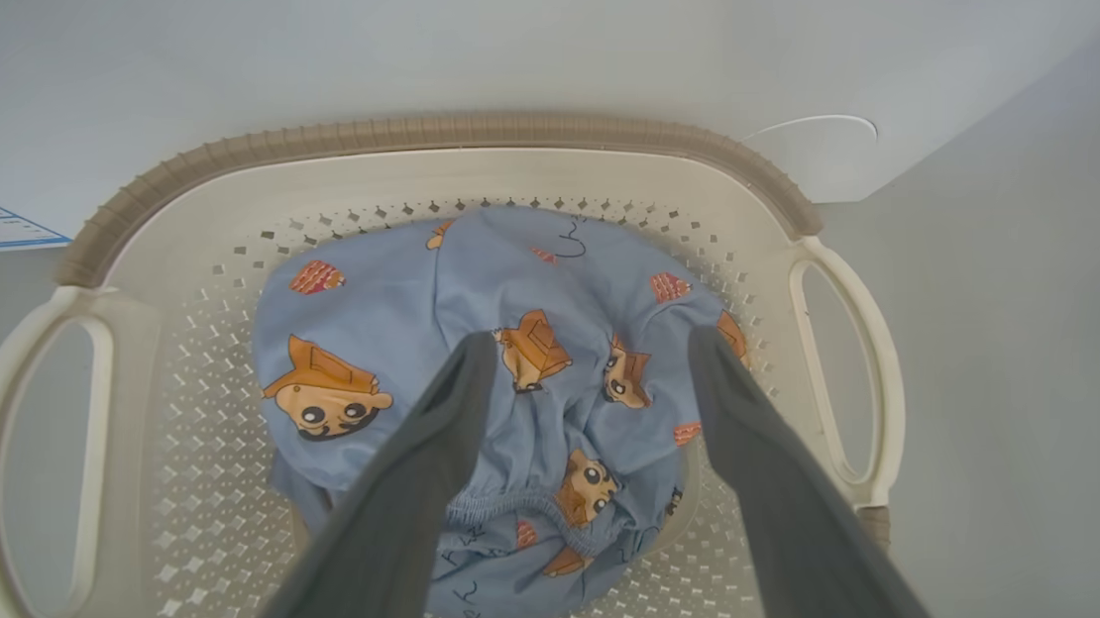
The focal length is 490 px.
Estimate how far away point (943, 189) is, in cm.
41.1
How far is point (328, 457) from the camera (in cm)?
20.0
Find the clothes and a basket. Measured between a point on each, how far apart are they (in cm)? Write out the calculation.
Clothes: at (447, 308), depth: about 19.9 cm
Basket: at (447, 132), depth: about 20.1 cm
Gap in the image plane: about 7.2 cm
Depth gap = 20.1 - 19.9 = 0.2 cm
Straight-line distance = sqrt(gap in the image plane^2 + depth gap^2) = sqrt(7.2^2 + 0.2^2) = 7.2 cm
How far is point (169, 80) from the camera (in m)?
0.16
